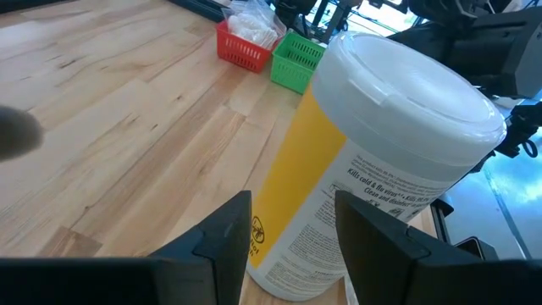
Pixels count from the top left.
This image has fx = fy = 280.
The tall white-lidded yellow canister located at (372,145) sits 5.3 centimeters from the gripper's fingertips.
